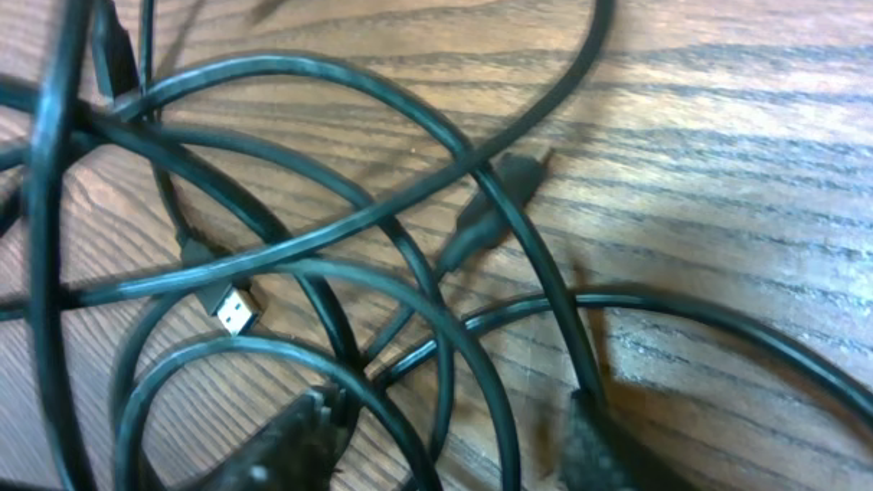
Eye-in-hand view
Q1. Lining up with the small plug @ (481, 228) — what's the left/right and up/down move for the gripper?
[A] 0.3 in to the right; 0.9 in up
[B] 0.3 in to the right; 0.9 in down
A1. A

Q2. I need the approach-axis distance from the fingertips to the small plug @ (481, 228).
[A] 2.6 in
[B] 1.6 in
[C] 1.0 in
[D] 0.6 in
A2. B

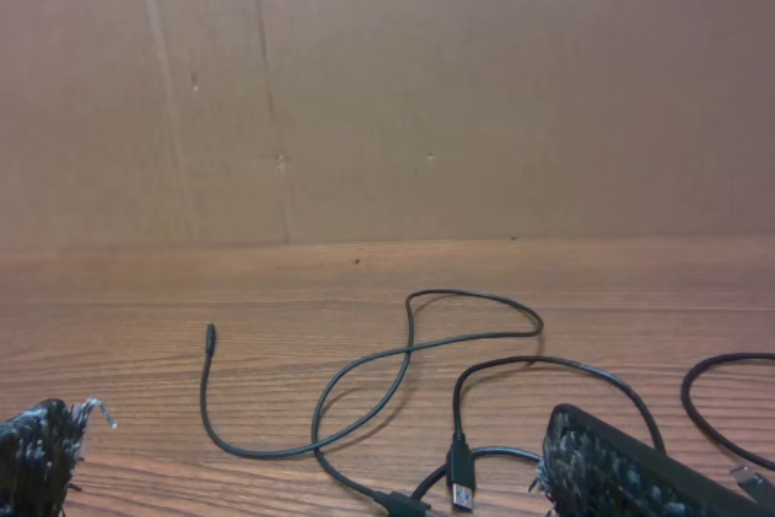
Q3. Lining up with the small plug @ (462, 482) — what's the left/right and up/down move for the gripper?
[A] 3.4 in to the right; 6.7 in down
[B] 3.4 in to the right; 6.7 in up
[C] 3.4 in to the left; 6.7 in down
[D] 3.4 in to the left; 6.7 in up
A3. A

Q4. I need the approach-axis distance from the fingertips to the small plug @ (462, 482).
[A] 5.0 in
[B] 8.8 in
A4. A

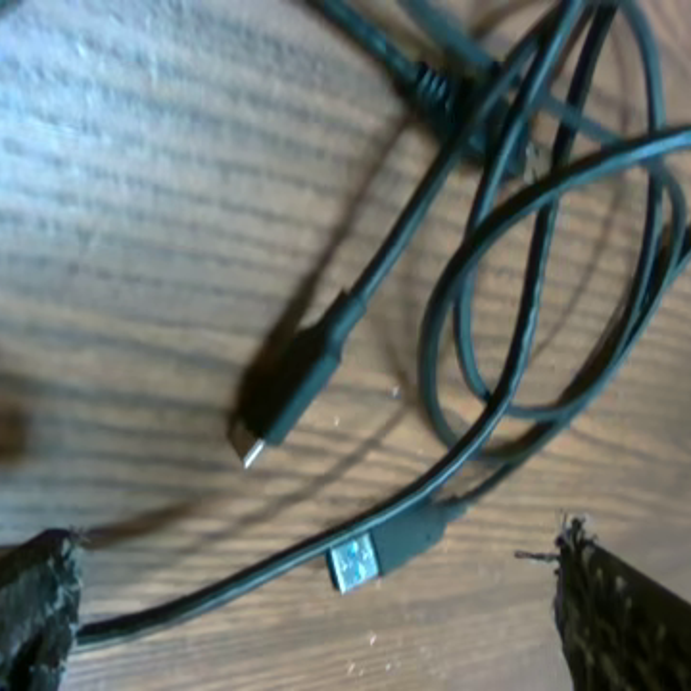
Q5. Lining up with the small plug @ (275, 404) — what's the left/right and up/down move for the gripper?
A5. 0.4 in to the left; 0.2 in up

Q6. I need the approach-axis distance from the fingertips to the small plug @ (275, 404).
[A] 2.5 in
[B] 1.6 in
A6. B

